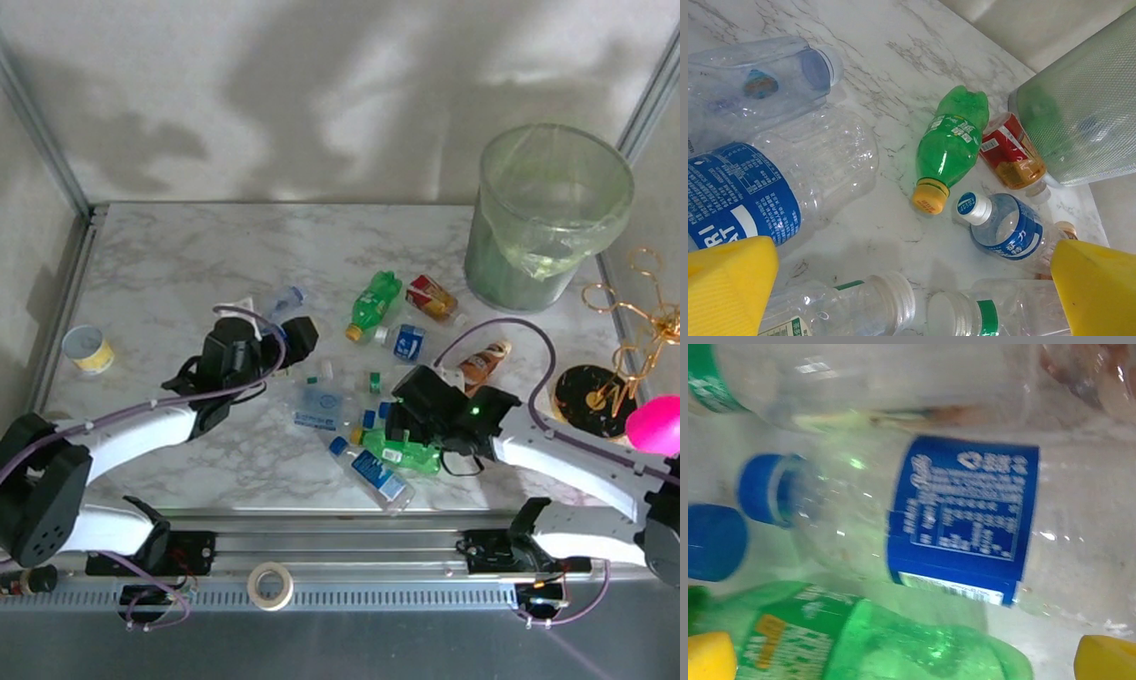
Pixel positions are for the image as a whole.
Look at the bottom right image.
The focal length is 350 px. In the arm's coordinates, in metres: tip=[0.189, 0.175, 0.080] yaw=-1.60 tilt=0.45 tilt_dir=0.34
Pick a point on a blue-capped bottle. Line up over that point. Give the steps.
Blue-capped bottle: pixel (965, 517)
Going straight down, the gripper lands at: (932, 595)
Gap right in the picture ≈ 0.015 m
Gap up in the picture ≈ 0.036 m
Picture right, in the arm's axes = (cos(yaw), sin(yaw)) = (cos(-1.60), sin(-1.60)) = (-0.029, -1.000)
Picture up, in the arm's axes = (-sin(yaw), cos(yaw)) = (1.000, -0.029)
Move = gap right × picture right + gap up × picture up = 0.015 × (-0.029, -1.000) + 0.036 × (1.000, -0.029) = (0.036, -0.016) m
Target = tip + move = (0.189, 0.175) + (0.036, -0.016) = (0.225, 0.159) m
Distance to move = √(0.036² + (-0.016)²) = 0.039 m
Already lined up (within 0.02 m)? 0.039 ≥ 0.02, so no
